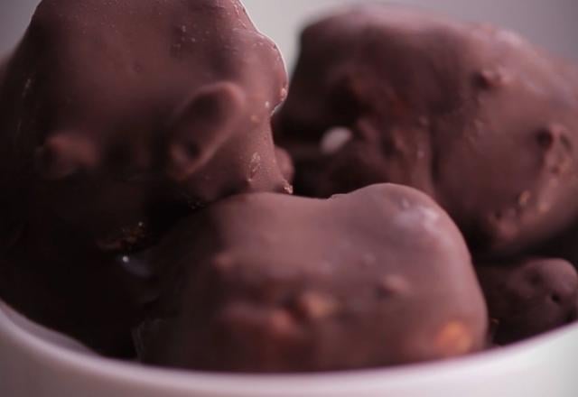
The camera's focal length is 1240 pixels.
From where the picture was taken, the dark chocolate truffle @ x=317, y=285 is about 6 inches away.
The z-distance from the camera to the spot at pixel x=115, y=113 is 6 inches.
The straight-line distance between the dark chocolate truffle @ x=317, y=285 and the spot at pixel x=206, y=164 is 1 inch.
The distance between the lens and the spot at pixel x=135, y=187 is 7 inches.
